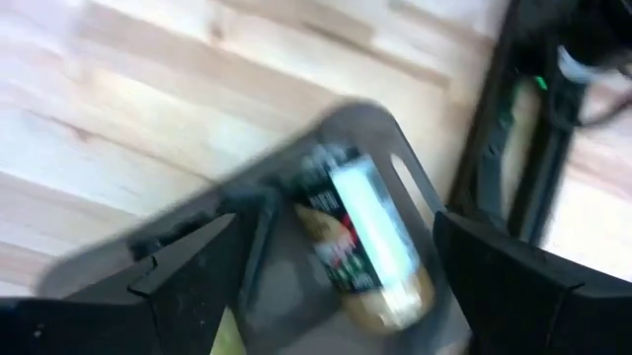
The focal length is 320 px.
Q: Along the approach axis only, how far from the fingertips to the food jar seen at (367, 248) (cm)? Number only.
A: 6.1
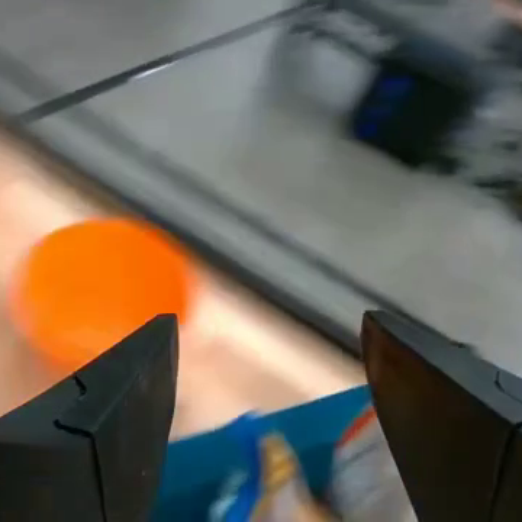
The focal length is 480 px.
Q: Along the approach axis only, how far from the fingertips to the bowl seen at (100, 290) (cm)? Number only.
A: 24.1
